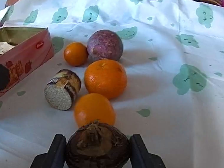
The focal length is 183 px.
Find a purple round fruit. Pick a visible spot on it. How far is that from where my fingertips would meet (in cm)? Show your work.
Where the fingertips would meet: at (98, 142), depth ~ 12.9 cm
Purple round fruit: at (105, 45), depth ~ 22.9 cm
Ahead = object depth - fingertip depth = 22.9 - 12.9 = 10.0 cm
Right of the fingertips ~ 1.0 cm
Down from the fingertips ~ -9.6 cm
Distance = sqrt(ahead**2 + right**2 + down**2) = sqrt(10.0**2 + 1.0**2 + (-9.6)**2) = 13.9 cm
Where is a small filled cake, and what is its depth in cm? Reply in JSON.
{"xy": [62, 90], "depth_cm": 17.4}
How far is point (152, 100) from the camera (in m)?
0.192
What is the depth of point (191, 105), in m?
0.174
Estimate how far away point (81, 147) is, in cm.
10.5
